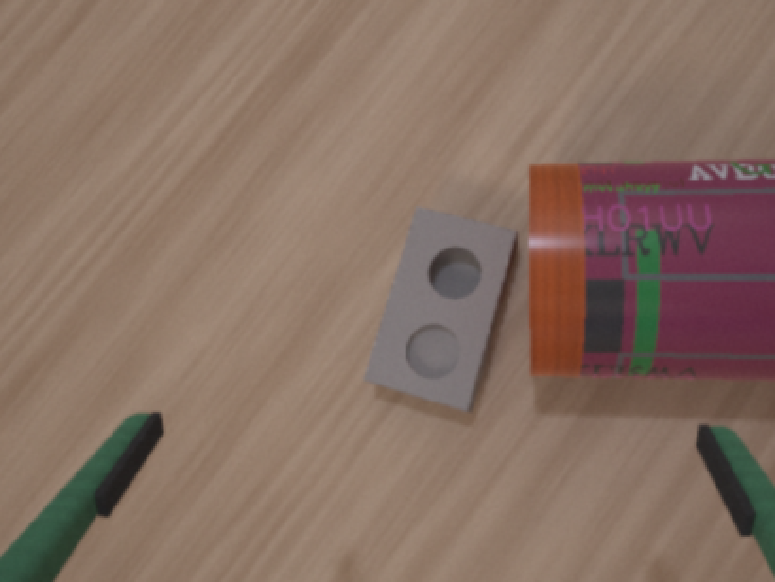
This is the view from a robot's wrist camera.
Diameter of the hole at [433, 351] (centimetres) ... 1.9
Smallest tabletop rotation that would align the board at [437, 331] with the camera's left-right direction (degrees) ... 73
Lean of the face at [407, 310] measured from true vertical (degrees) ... 90
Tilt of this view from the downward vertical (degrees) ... 16
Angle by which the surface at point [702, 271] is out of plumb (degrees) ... 77
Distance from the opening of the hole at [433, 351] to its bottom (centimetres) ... 0.4
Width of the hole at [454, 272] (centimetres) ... 1.9
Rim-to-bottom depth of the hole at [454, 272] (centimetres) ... 1.2
